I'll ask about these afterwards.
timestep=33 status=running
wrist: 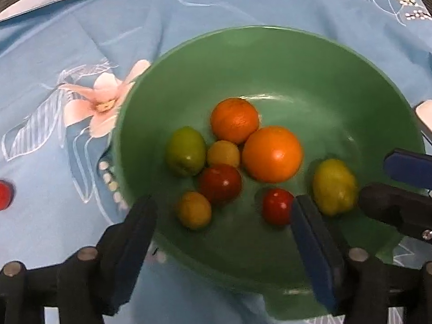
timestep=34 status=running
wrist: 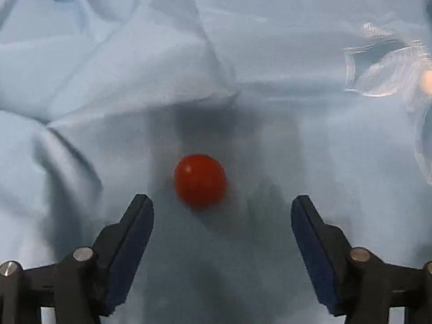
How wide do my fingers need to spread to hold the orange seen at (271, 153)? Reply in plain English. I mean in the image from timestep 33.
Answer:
Approximately 46 millimetres.
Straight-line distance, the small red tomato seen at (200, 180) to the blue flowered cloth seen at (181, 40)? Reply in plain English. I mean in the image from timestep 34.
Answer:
Best guess: 96 millimetres.
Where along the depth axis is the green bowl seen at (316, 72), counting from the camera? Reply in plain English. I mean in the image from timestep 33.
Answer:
I'd estimate 235 millimetres.
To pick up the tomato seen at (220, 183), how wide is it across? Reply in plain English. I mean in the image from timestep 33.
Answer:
Maybe 31 millimetres.
